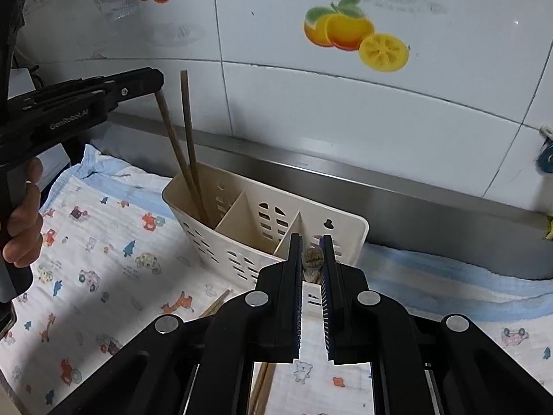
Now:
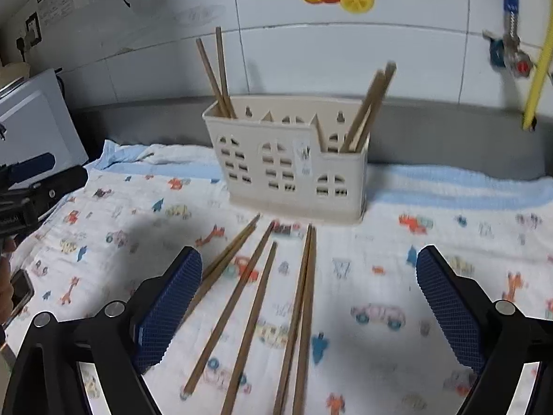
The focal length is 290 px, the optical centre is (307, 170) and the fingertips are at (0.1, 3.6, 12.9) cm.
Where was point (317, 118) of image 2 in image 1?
[300, 216]
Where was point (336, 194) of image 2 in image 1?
[310, 303]
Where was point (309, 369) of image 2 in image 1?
out of view
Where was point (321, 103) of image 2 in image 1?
[306, 204]
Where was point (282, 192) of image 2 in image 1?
[252, 284]
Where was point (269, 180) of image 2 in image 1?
[238, 272]
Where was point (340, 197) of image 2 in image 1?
[314, 305]
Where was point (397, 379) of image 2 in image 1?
out of view
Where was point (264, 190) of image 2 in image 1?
[233, 275]
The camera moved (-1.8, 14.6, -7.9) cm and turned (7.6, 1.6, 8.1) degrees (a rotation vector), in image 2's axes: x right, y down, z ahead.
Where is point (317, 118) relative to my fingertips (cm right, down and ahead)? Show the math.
In image 1: (300, 216)
Lens distortion: small
Corrected for the turn = (300, 216) rotated by (-7.6, -1.6, -8.1) degrees = (301, 258)
Shift in y = 258 - 118 = 140 px
Pixels from centre = 258 - 170 = 88 px
Depth = (focal length * move down - pixels from centre * move ahead) / shift = (290 * 14.6 - 88 * (-7.9)) / 140 = (4234 - (-695.2)) / 140 = 4929.2 / 140 = 35.2 cm
Right of the camera = (x - centre x) * depth / focal length = (317 - 307) * 35.2 / 290 = 1.2 cm
Down from the camera = (y - centre y) * depth / focal length = (118 - 170) * 35.2 / 290 = -6.3 cm
Offset = (right, down, depth) - fingertips = (1.2, -6.3, 35.2) - (0.1, 3.6, 12.9) = (1.1, -9.9, 22.3) cm
Between the fingers? no
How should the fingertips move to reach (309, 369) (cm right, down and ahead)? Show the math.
In image 1: out of view, so can't triangulate
Estimated depth: about 21.9 cm
Right of the camera: about 0.2 cm
Down from the camera: about 18.2 cm
Offset = (right, down, depth) - fingertips = (0.2, 18.2, 21.9) - (0.1, 3.6, 12.9) = (0.1, 14.6, 9.0) cm
Between the fingers? no
